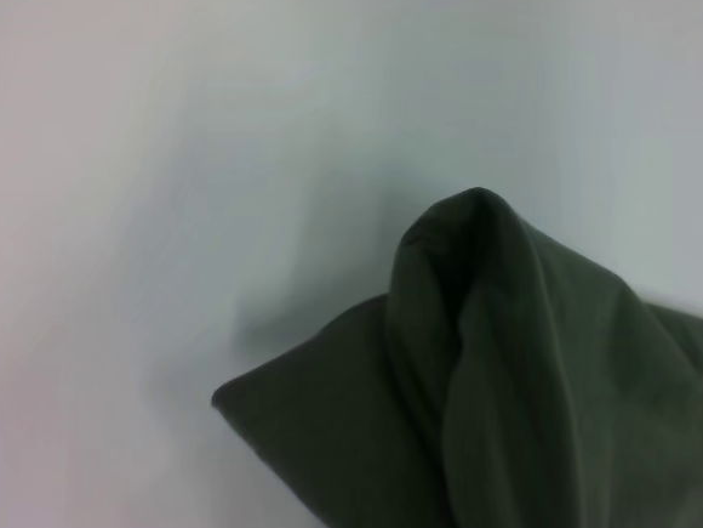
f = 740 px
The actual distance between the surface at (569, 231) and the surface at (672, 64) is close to thirteen centimetres.
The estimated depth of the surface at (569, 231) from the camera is thirty-three centimetres.
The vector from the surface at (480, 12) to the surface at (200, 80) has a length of fourteen centimetres.
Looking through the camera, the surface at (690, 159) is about thirty-nine centimetres away.
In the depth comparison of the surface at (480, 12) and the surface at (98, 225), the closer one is the surface at (98, 225).
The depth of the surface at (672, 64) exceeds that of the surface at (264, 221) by fourteen centimetres.
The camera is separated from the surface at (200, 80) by twenty-four centimetres.
